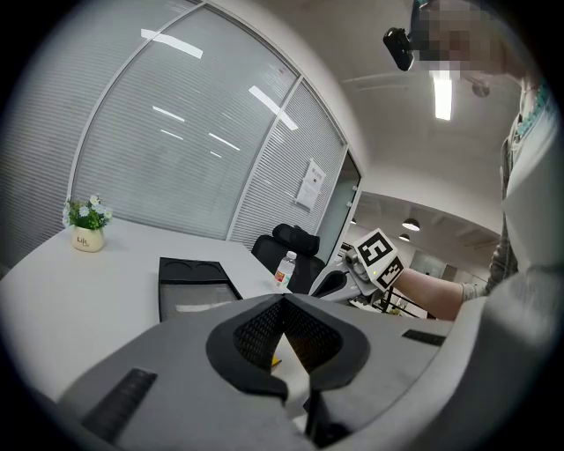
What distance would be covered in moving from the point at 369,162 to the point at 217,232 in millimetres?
3025

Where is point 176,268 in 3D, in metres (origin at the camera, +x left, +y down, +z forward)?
(0.309, 0.121, 0.317)

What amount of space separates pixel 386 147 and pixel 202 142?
3.386m

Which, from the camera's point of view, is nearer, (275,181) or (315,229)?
(275,181)

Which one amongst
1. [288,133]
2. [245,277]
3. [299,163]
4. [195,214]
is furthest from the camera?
[299,163]

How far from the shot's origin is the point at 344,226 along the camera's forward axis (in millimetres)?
2486

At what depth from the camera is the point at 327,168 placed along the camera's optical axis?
1557 millimetres

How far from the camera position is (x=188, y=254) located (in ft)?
1.808

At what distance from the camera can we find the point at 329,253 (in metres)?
2.557

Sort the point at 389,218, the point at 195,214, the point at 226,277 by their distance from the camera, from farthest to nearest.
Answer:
the point at 389,218 > the point at 195,214 > the point at 226,277

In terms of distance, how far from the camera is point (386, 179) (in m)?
2.148

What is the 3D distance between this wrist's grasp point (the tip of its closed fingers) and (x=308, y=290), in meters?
0.755

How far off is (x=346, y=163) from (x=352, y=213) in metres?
0.973

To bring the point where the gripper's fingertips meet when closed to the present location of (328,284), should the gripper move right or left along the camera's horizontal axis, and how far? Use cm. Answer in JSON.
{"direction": "right", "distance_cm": 9.2}

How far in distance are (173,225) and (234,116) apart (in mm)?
843

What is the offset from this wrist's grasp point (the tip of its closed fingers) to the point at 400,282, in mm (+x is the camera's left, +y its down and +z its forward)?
(-253, 71, 115)

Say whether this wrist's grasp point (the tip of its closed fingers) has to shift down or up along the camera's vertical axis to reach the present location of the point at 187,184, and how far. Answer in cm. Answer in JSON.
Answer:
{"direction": "up", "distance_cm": 31.8}

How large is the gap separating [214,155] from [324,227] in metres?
2.168

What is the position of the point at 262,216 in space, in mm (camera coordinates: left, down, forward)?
(184, -91, 1159)

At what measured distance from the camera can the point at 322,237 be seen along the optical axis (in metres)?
2.472

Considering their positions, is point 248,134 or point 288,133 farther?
point 288,133

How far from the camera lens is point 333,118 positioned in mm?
1304

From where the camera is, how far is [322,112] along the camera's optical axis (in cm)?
122.2

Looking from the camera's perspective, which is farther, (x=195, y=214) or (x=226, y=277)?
(x=195, y=214)

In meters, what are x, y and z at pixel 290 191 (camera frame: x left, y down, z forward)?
(-0.072, -0.347, 1.286)

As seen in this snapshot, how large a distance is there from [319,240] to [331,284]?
65.1 cm

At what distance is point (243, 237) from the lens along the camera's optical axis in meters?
1.096
